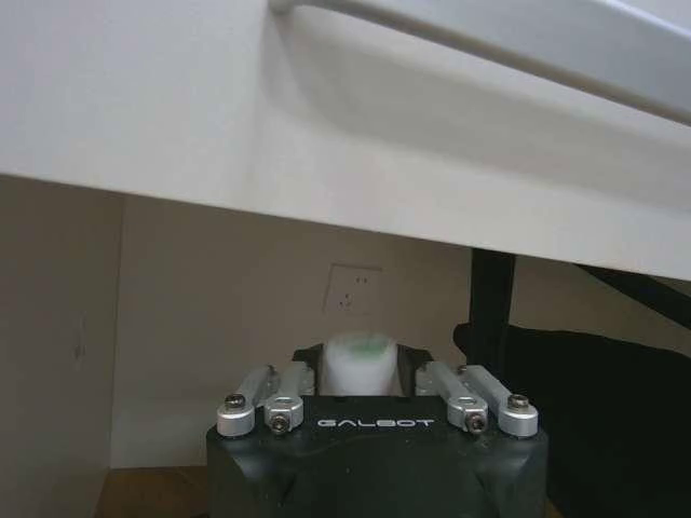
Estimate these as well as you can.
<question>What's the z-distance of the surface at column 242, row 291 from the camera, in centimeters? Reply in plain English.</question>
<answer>In this image, the depth of the surface at column 242, row 291 is roughly 58.9 cm.</answer>
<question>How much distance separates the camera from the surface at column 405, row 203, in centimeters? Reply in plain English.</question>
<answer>Measured from the camera, the surface at column 405, row 203 is 17.0 cm away.</answer>
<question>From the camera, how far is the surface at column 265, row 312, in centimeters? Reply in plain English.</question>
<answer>The surface at column 265, row 312 is at a depth of 60.4 cm.</answer>
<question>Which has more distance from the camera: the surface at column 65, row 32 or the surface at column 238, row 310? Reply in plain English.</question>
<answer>Of the surface at column 238, row 310 and the surface at column 65, row 32, the more distant from the viewpoint is the surface at column 238, row 310.</answer>
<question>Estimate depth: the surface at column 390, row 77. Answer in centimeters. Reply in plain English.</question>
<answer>The surface at column 390, row 77 has a depth from the camera of 15.8 cm.</answer>
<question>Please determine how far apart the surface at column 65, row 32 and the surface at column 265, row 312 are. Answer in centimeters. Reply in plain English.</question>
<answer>The segment joining the surface at column 65, row 32 and the surface at column 265, row 312 has a length of 50.3 cm.</answer>
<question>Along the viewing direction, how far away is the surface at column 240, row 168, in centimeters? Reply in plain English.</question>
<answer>In camera coordinates, the surface at column 240, row 168 has a depth of 14.7 cm.</answer>
